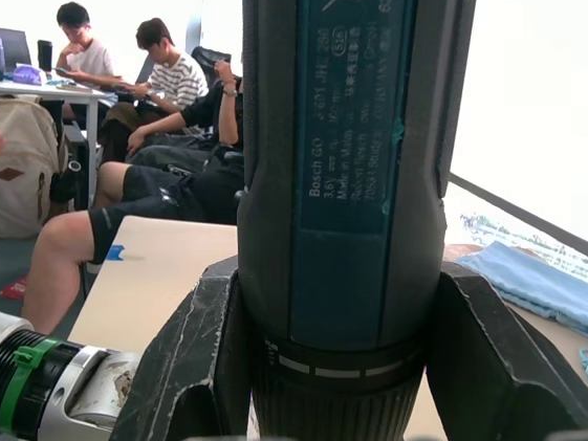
the spot at column 520, row 189 z distance from camera - 1.03 m
depth at the spot at column 571, row 193 - 0.91 m
the spot at column 520, row 189 distance from the spot at column 575, row 255 - 0.23 m
3D distance between the spot at column 571, row 193 and the spot at column 31, row 144 - 1.38 m
the spot at column 575, row 255 vs the spot at column 49, row 145 nearer camera - the spot at column 575, row 255
3D distance between the spot at column 324, row 242 and the spot at column 394, row 334 - 0.02 m
the spot at column 394, row 334 depth - 0.07 m
the spot at column 31, row 144 distance from lens - 1.15 m
